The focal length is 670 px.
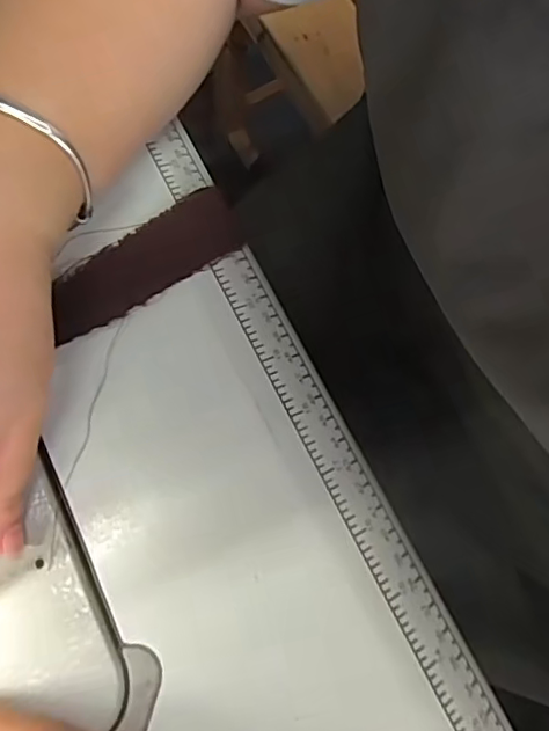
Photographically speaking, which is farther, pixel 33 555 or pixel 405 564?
pixel 405 564

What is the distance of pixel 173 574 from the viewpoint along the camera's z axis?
0.860 feet

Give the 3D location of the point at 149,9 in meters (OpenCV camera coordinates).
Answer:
(-0.048, -0.139, 0.242)

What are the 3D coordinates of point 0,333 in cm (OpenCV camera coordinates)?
(-9.0, -1.1, 21.0)

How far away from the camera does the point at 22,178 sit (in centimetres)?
21.2

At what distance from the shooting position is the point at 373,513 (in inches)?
11.32

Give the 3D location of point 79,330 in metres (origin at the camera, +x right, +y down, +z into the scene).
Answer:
(-0.080, -0.015, 0.267)

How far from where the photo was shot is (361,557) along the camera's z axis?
0.276 m

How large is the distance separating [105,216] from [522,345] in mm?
173

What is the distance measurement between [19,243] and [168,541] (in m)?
0.126

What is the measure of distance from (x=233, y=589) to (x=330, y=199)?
0.242m

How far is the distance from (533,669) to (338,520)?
18.6 cm

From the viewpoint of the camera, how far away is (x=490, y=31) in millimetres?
201

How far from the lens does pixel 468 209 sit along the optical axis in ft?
0.754

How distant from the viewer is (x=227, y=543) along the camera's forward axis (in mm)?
268

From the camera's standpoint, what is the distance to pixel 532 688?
1.286 feet

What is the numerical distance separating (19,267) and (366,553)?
0.171m

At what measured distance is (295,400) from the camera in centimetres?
28.8

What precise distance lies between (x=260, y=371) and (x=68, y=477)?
0.088m

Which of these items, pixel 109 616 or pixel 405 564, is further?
pixel 405 564
